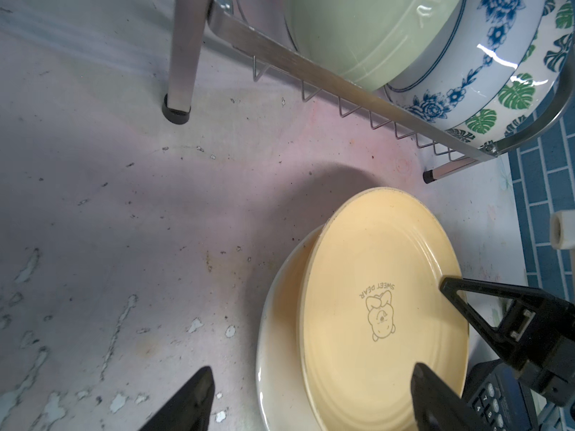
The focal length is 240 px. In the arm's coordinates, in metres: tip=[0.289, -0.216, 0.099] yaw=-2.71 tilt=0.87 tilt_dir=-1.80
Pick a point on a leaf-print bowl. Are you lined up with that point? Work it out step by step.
Leaf-print bowl: pixel (496, 121)
Going straight down, the gripper lands at: (230, 336)
Offset right in the picture ≈ 0.185 m
Offset up in the picture ≈ 0.163 m
Picture right, in the arm's axes = (cos(yaw), sin(yaw)) = (cos(-2.71), sin(-2.71)) = (-0.908, -0.418)
Picture up, in the arm's axes = (-sin(yaw), cos(yaw)) = (0.418, -0.908)
Move = offset right * picture right + offset up * picture up = 0.185 * (-0.908, -0.418) + 0.163 * (0.418, -0.908) = (-0.100, -0.225) m
New position = tip + move = (0.289, -0.216) + (-0.100, -0.225) = (0.189, -0.441) m
Distance to move = sqrt((-0.100)^2 + (-0.225)^2) = 0.246 m
Lined up (within 0.02 m)? 0.246 >= 0.02, so no
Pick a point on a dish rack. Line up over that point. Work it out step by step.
Dish rack: pixel (259, 50)
Going straight down, the gripper lands at: (230, 336)
Offset right in the picture ≈ -0.022 m, ignoring height (the point only appears right of the landing spot because of the viewpoint)
Offset up in the picture ≈ 0.134 m
Picture right, in the arm's axes = (cos(yaw), sin(yaw)) = (cos(-2.71), sin(-2.71)) = (-0.908, -0.418)
Picture up, in the arm's axes = (-sin(yaw), cos(yaw)) = (0.418, -0.908)
Move = offset right * picture right + offset up * picture up = -0.022 * (-0.908, -0.418) + 0.134 * (0.418, -0.908) = (0.076, -0.112) m
New position = tip + move = (0.289, -0.216) + (0.076, -0.112) = (0.365, -0.328) m
Distance to move = sqrt(0.076^2 + (-0.112)^2) = 0.135 m
Lined up before moving (within 0.02 m)? 0.135 >= 0.02, so no
